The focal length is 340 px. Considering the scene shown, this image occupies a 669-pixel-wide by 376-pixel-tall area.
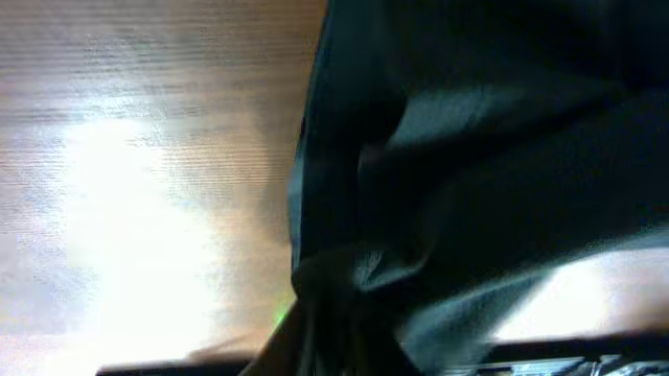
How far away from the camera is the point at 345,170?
0.542 feet

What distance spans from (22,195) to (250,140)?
0.12 metres

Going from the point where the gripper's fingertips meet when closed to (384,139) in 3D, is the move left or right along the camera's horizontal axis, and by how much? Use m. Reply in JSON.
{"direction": "right", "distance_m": 0.023}

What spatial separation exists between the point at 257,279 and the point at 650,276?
0.32 m

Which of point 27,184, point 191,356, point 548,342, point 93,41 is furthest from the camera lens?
point 548,342

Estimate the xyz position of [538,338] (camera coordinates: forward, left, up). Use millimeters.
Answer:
(383, -232, -171)

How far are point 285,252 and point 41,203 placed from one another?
131 millimetres

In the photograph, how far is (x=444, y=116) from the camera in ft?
0.47

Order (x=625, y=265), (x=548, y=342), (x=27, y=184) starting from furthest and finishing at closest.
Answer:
(x=548, y=342)
(x=625, y=265)
(x=27, y=184)

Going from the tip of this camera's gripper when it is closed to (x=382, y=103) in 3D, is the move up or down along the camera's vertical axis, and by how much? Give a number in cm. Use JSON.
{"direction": "up", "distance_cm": 6.9}

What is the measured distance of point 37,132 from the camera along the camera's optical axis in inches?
5.47

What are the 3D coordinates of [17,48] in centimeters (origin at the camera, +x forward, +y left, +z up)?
(11.5, 10.8, 4.8)

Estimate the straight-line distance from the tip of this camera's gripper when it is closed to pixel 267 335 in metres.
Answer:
0.25

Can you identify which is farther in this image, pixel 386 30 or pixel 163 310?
pixel 163 310

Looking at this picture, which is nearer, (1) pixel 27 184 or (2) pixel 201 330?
(1) pixel 27 184

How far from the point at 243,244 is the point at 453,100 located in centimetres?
14.4

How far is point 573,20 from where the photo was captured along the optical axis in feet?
0.39

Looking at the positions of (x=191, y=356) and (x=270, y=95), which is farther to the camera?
(x=191, y=356)

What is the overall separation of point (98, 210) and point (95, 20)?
0.344 feet

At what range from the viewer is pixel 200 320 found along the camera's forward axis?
11.18 inches

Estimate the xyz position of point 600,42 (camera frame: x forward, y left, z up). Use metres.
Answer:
(0.127, -0.100, 0.055)

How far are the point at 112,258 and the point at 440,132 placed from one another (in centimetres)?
20.6

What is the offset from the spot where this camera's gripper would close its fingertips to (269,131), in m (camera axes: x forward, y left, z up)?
(0.052, 0.028, 0.059)

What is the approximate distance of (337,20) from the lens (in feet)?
0.38

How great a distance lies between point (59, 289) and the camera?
0.23 metres

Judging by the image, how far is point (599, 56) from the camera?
131mm

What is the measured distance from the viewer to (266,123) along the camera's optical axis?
14.4cm
